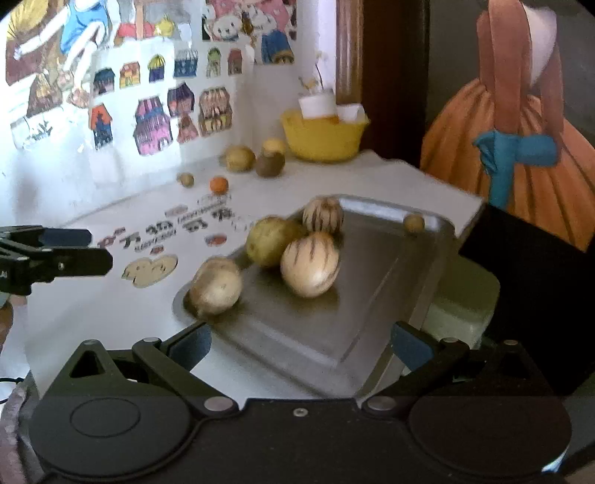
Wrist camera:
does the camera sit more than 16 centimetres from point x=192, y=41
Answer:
yes
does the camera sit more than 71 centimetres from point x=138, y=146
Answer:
no
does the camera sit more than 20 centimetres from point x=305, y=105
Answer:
yes
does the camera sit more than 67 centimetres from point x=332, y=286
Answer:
no
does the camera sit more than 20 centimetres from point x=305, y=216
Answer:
yes
